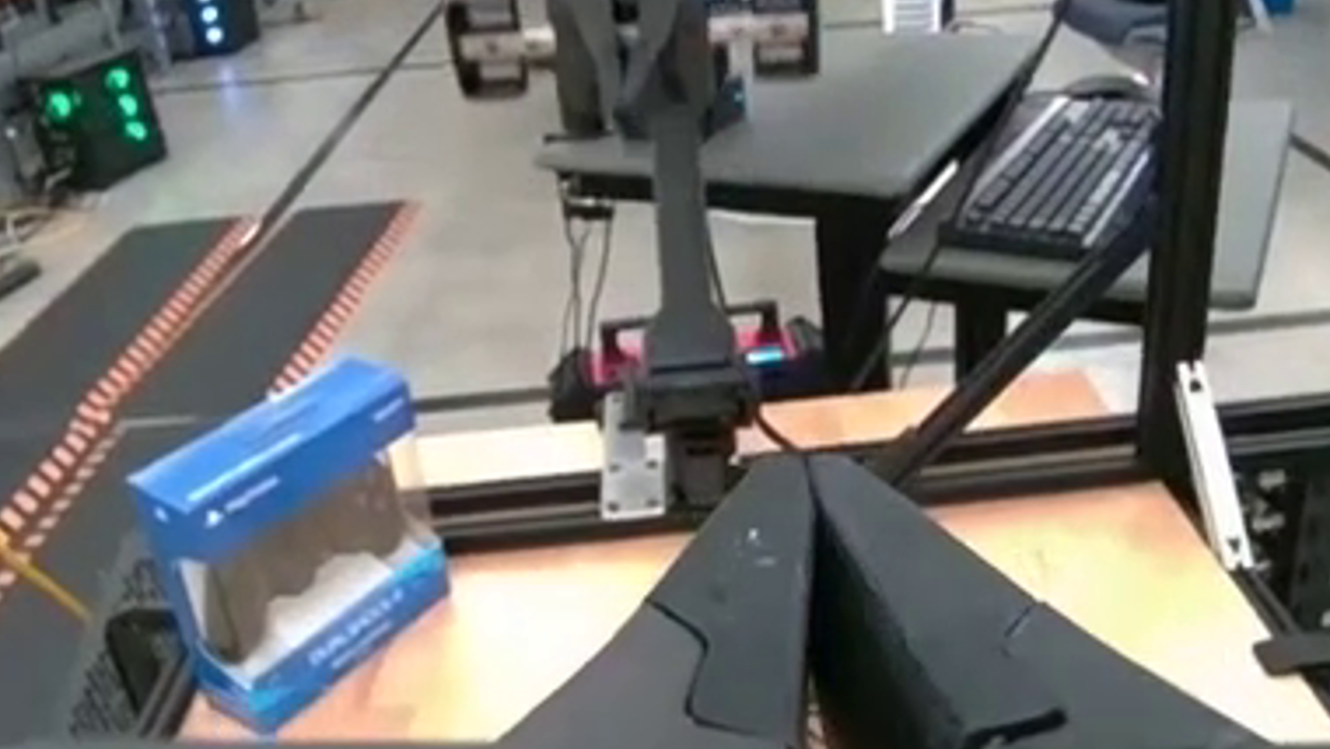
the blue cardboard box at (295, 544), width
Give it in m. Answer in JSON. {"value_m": 0.171}
